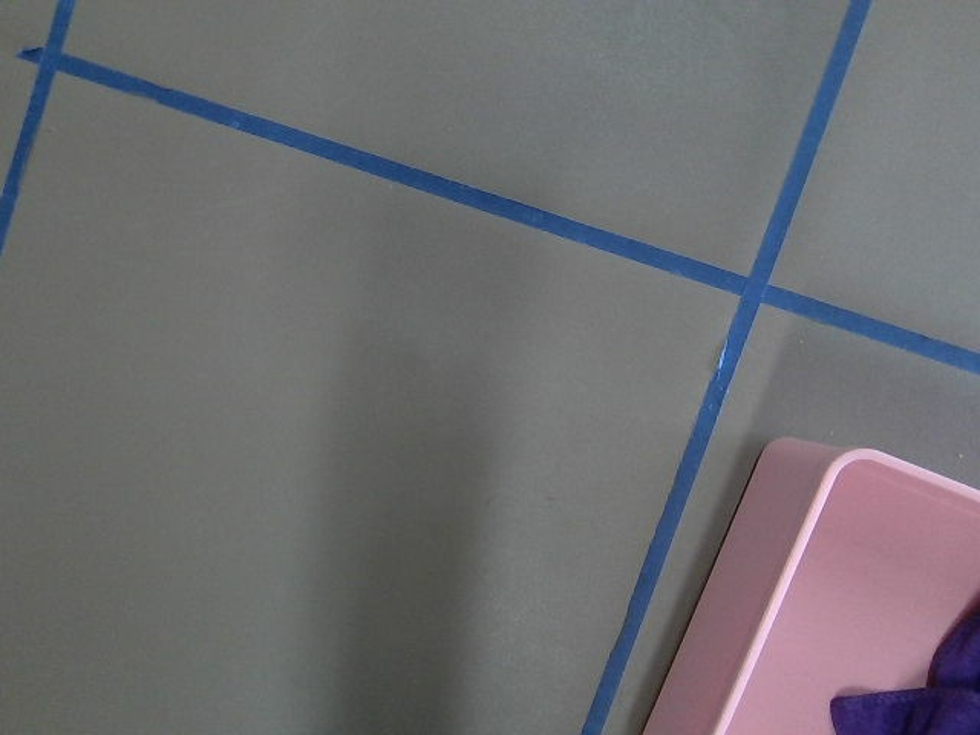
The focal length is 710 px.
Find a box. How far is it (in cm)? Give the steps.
Position in the image: (846, 573)
Endpoints: (712, 570), (928, 661)
Apparent span = √((928 − 712)² + (661 − 570)²) = 234 px
True span ≈ 12.4 cm
Distance from the camera = focal length × true span ÷ apparent span = 710 × 12.4 ÷ 234 = 37.6 cm
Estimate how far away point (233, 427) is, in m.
0.39
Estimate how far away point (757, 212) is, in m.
0.36
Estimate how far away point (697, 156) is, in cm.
36.5
